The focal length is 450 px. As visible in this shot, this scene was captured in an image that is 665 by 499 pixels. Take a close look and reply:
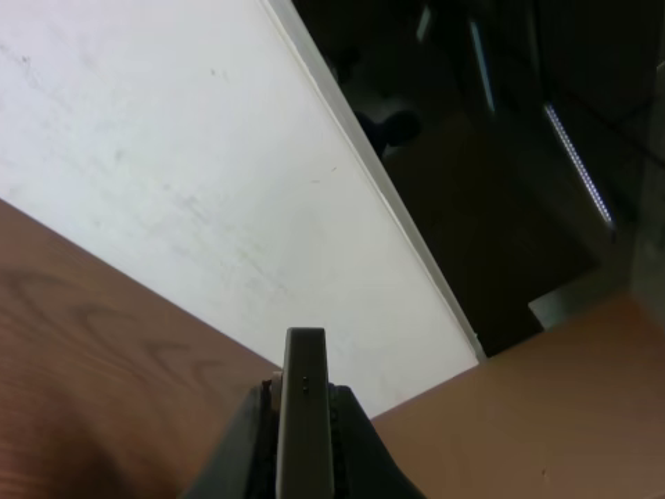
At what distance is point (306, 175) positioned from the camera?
0.603 m

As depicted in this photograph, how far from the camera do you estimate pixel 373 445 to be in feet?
0.220

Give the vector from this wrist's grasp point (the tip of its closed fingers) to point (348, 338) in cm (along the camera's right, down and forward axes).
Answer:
(3.7, 15.4, 85.5)

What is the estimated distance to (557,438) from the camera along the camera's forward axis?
104.9 cm

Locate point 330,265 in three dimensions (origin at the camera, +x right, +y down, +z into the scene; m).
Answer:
(-0.005, 0.027, 0.755)

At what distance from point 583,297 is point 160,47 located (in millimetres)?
1141

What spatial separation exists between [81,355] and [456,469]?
966 millimetres

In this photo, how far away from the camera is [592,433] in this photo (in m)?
1.022

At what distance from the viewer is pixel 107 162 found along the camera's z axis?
0.500 meters

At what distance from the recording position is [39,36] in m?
0.393

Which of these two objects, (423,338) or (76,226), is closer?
(76,226)

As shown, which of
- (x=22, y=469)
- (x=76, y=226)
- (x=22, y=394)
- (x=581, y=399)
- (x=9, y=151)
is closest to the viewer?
(x=22, y=469)

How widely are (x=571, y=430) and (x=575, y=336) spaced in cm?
22.3

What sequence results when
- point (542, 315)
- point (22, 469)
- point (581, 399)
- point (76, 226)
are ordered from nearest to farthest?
point (22, 469), point (76, 226), point (581, 399), point (542, 315)

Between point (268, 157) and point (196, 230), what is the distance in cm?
14.9

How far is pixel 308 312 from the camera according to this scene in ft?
2.738

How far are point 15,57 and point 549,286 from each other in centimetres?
124.8

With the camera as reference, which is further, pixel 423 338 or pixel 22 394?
pixel 423 338

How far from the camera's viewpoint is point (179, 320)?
0.693 meters

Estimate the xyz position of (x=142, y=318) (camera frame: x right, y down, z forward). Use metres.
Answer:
(-0.264, 0.095, 0.609)

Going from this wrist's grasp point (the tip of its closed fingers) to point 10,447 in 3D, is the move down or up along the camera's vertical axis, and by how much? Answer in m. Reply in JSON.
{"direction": "down", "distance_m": 0.130}

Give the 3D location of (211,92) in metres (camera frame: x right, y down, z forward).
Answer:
(-0.131, -0.170, 0.479)

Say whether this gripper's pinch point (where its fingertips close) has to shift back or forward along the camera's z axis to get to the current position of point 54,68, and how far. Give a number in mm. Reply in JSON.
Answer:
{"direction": "forward", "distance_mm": 320}

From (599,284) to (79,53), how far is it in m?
1.220

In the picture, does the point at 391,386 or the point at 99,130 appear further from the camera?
the point at 391,386

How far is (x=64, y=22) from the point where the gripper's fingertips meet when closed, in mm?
448

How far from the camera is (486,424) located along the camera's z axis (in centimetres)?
113.4
